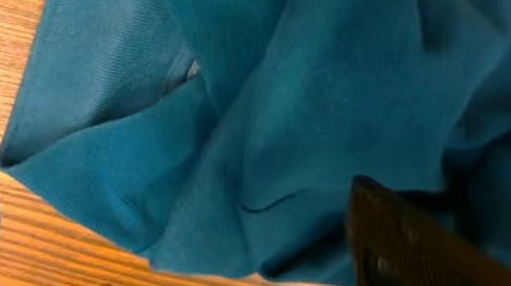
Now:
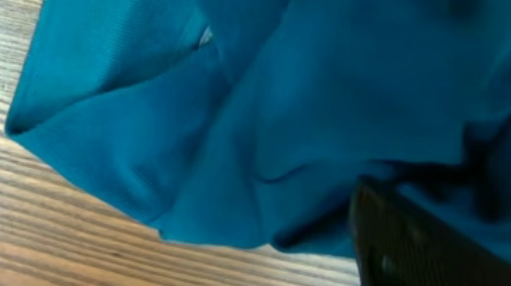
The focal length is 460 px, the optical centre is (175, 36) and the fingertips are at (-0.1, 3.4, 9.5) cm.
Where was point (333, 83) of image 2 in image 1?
[317, 113]
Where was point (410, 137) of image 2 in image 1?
[392, 165]
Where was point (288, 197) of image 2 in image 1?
[275, 227]
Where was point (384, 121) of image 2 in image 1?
[367, 150]
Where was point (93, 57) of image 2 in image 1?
[84, 90]
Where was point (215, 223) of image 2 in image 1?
[204, 252]
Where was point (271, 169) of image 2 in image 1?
[258, 199]
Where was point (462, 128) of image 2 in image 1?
[441, 156]
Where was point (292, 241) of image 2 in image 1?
[280, 270]
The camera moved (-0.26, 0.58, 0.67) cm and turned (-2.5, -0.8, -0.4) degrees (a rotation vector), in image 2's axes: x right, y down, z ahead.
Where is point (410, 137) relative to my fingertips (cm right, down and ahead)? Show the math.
Same point in image 1: (392, 165)
Lens distortion: small
Corrected for the turn = (392, 165) rotated by (2.5, 0.8, 0.4) degrees = (397, 146)
Parallax in x = 397 − 410 = -13 px
Pixels from centre = 397 − 175 = 222 px
Depth = (focal length × move right − pixels from centre × move ahead) / parallax = (460 × (-0.26) − 222 × 0.67) / (-13) = (-119.6 − 148.74) / (-13) = -268.34 / (-13) = 20.6 cm
Right of the camera = (x − centre x) × depth / focal length = (410 − 175) × 20.6 / 460 = 10.5 cm
Down from the camera = (y − centre y) × depth / focal length = (137 − 36) × 20.6 / 460 = 4.5 cm
Offset = (right, down, depth) − fingertips = (10.5, 4.5, 20.6) − (-0.1, 3.4, 9.5) = (10.6, 1.1, 11.1) cm
Between the fingers? no
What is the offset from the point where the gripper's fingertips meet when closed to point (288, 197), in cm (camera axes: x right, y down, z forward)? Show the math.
Same point in image 1: (275, 227)
Lens distortion: small
Corrected for the turn = (275, 227) rotated by (2.5, 0.8, 0.4) degrees = (279, 205)
Parallax in x = 279 − 288 = -9 px, too small to triangulate
Depth ≈ 21.2 cm
Right of the camera = (x − centre x) × depth / focal length = (288 − 175) × 21.2 / 460 = 5.2 cm
Down from the camera = (y − centre y) × depth / focal length = (197 − 36) × 21.2 / 460 = 7.4 cm
Offset = (right, down, depth) − fingertips = (5.2, 7.4, 21.2) − (-0.1, 3.4, 9.5) = (5.3, 4.0, 11.7) cm
Between the fingers? no
